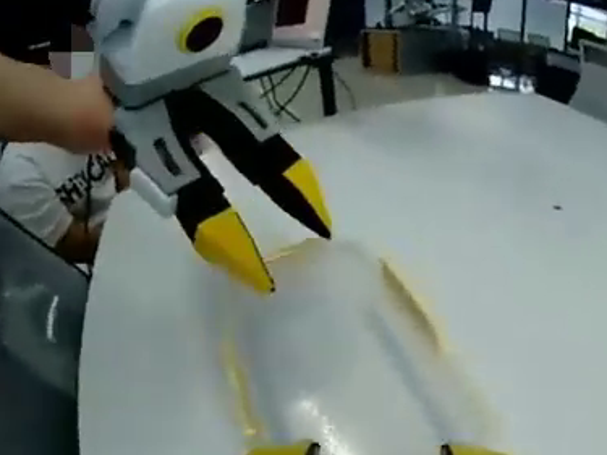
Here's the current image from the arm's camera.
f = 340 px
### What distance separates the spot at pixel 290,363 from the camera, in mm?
Approx. 247 millimetres

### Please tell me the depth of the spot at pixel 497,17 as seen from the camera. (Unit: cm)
Approx. 382.4 centimetres

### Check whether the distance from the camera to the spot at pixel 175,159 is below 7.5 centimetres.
No

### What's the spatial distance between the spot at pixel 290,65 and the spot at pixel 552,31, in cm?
Approx. 503.4 centimetres

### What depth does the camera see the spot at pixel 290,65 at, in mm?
Approx. 651 millimetres

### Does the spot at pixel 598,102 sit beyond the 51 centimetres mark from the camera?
Yes

